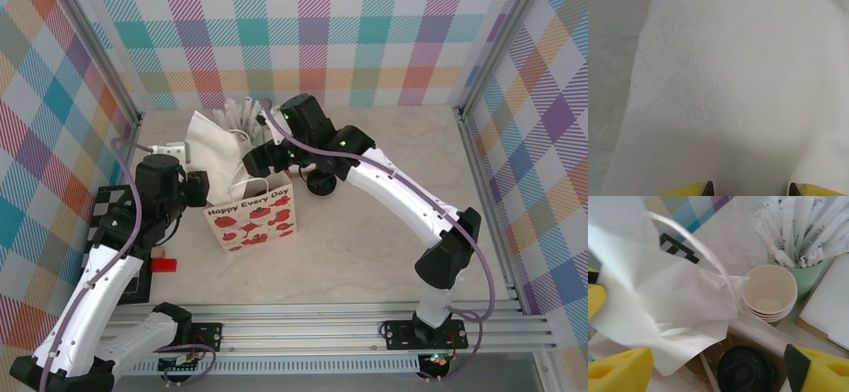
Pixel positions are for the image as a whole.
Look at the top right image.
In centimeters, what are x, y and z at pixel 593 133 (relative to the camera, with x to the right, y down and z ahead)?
(-15.1, 4.3, 40.6)

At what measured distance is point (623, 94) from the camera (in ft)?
1.413

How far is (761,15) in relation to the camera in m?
0.102

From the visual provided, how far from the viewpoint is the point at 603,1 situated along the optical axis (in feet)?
1.640

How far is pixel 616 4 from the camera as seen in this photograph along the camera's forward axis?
0.498 m

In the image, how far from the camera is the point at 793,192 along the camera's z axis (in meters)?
0.086

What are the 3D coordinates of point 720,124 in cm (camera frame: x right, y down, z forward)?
(0.1, 0.8, 9.8)

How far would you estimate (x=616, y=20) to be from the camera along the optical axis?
0.485m

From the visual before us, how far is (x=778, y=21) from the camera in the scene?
10.2 centimetres

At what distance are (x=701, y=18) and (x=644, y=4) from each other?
429mm

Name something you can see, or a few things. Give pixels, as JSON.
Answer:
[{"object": "white paper", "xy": [820, 45]}]

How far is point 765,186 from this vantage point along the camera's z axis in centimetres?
9.5
